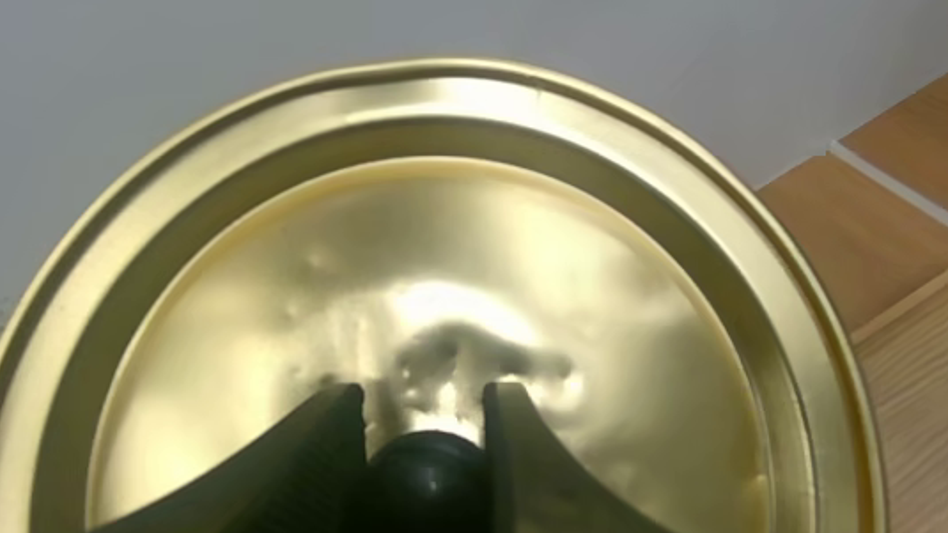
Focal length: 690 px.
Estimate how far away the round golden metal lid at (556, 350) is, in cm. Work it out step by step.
Real span ≈ 15.8 cm
Opposite edges: (23, 297), (859, 381)
Span in the image = √((859 − 23)² + (381 − 297)²) = 840 px
Distance = focal length × real span / span in the image = 690 × 15.8 / 840 = 13.0 cm
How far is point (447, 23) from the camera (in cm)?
33.9
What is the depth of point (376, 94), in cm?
13.8
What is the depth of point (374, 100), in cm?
13.7
